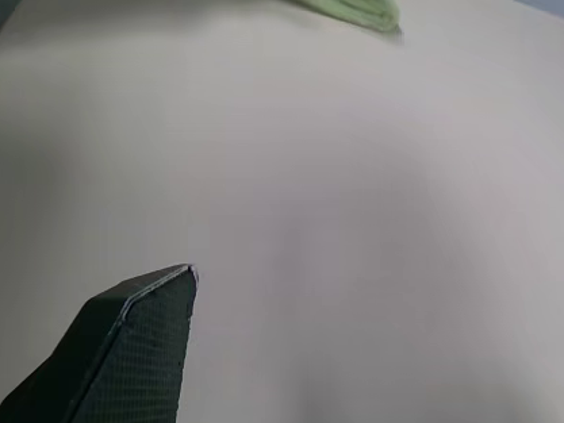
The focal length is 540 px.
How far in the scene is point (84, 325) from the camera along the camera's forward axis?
71 millimetres

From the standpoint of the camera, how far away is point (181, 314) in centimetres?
9.5

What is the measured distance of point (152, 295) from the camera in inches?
3.22

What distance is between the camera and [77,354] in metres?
0.066

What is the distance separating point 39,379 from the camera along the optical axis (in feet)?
0.207

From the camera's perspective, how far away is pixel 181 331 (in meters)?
0.095

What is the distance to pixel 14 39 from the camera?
311 mm

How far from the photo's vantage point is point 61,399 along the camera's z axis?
2.36 inches
